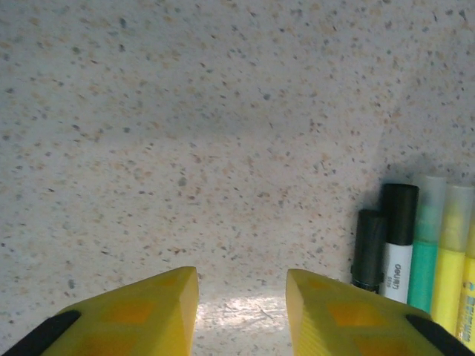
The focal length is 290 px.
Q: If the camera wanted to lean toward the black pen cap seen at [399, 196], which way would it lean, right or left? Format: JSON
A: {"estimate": "right"}
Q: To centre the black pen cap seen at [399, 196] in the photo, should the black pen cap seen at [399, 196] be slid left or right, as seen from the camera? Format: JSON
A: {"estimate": "left"}
